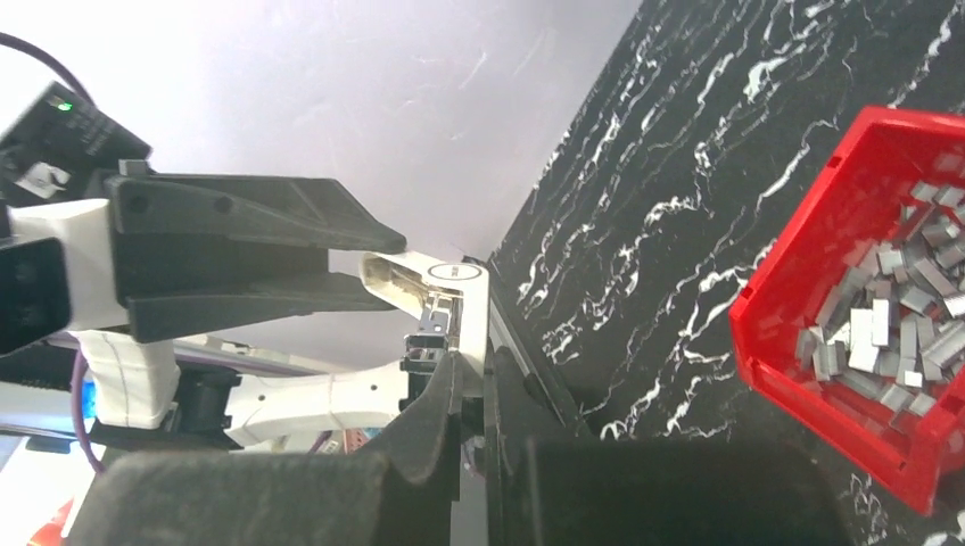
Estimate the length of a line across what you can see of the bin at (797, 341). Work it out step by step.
True size ≈ 18.5 cm
Opposite edges: (847, 132), (847, 457)
Apparent size = 457 − 132 = 325 px
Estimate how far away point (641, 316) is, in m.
0.479
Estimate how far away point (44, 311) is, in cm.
20.3
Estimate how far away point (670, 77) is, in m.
0.544
